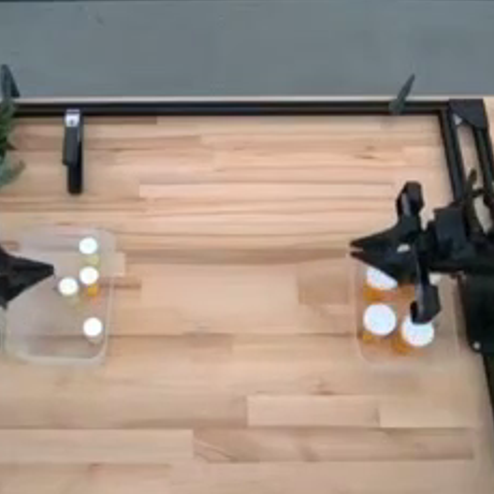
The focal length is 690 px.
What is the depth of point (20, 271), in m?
0.90
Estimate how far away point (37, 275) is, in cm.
88.2
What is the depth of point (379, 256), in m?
0.86
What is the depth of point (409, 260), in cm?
84.4
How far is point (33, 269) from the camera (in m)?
0.90
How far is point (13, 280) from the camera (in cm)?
87.1
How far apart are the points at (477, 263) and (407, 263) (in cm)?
9.3
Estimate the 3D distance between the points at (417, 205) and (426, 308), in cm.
14.9
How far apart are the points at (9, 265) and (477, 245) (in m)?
0.59
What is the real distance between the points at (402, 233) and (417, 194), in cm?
5.8
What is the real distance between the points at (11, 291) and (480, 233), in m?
0.61
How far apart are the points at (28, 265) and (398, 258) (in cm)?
47.0
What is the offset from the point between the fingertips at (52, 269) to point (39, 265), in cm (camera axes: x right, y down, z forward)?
-1.6, -0.6, -0.6
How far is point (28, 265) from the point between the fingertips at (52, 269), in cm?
3.1
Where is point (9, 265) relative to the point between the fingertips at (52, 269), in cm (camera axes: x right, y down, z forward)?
-5.3, -0.7, -1.2
